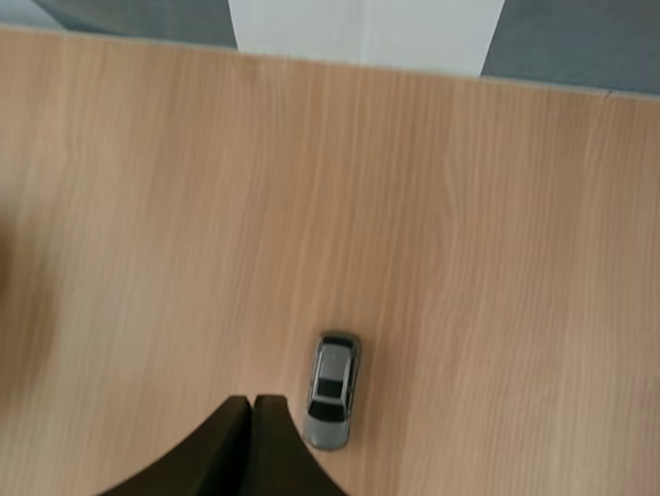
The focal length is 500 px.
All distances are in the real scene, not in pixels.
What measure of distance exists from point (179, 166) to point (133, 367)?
0.428 feet

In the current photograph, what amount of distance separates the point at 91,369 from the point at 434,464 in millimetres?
217

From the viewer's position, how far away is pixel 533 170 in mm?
312

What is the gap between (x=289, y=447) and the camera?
88 millimetres

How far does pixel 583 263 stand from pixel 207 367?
23.4 cm

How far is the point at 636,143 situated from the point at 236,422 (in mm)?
311

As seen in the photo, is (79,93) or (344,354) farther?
(79,93)

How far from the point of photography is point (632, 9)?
262 mm

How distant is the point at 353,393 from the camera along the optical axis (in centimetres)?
28.1

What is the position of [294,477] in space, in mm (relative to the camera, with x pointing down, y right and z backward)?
(35, -5, -75)

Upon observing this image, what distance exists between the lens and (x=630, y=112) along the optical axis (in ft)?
1.033

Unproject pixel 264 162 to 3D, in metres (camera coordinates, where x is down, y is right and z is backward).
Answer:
(-0.054, -0.042, -0.321)

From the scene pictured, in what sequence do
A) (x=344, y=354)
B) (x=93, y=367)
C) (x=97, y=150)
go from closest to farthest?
(x=344, y=354) → (x=93, y=367) → (x=97, y=150)

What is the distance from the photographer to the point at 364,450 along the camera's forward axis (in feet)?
0.948

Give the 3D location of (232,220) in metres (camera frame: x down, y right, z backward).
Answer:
(-0.017, -0.062, -0.316)

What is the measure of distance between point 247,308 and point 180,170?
0.100m

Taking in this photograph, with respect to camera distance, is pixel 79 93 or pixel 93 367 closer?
pixel 93 367

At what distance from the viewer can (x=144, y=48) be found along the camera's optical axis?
0.338m

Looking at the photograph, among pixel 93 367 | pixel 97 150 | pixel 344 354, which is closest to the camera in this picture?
pixel 344 354

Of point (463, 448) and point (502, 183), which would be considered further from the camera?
point (502, 183)

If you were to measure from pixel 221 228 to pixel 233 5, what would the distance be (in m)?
0.134

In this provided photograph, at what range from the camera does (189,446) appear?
8.5 centimetres

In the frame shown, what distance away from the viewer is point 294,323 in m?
0.303
